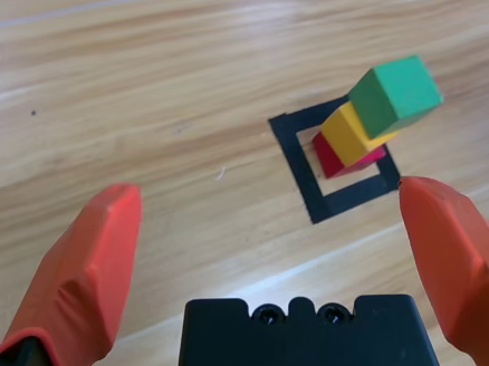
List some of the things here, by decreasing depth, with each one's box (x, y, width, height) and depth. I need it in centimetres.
black square frame: [269, 96, 131, 128]; 38.7 cm
red cube: [313, 132, 73, 47]; 38.3 cm
yellow cube: [322, 102, 77, 65]; 33.5 cm
green cube: [348, 56, 95, 82]; 29.4 cm

